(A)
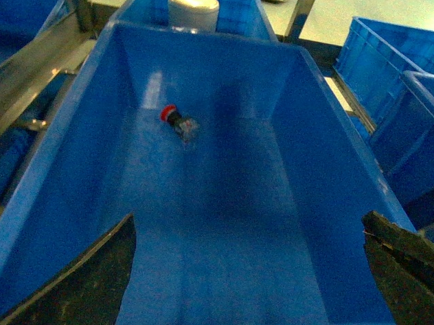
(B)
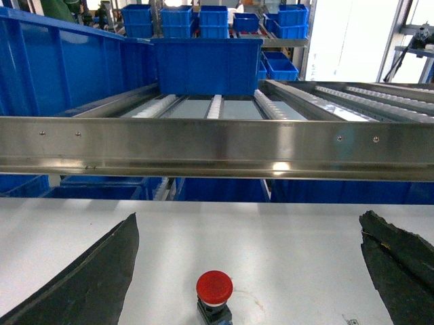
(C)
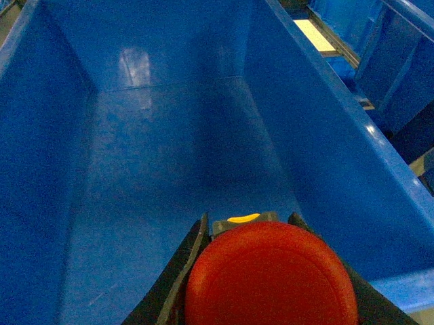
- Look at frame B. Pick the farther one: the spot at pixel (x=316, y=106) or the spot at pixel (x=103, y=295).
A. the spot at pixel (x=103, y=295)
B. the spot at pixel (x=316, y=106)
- B
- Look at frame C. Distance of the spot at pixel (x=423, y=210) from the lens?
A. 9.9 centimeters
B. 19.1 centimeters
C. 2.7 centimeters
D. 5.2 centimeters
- B
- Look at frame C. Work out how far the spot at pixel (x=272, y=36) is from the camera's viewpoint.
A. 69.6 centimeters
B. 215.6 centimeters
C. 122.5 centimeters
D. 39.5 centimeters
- D
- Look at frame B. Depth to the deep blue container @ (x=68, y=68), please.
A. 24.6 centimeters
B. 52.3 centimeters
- B
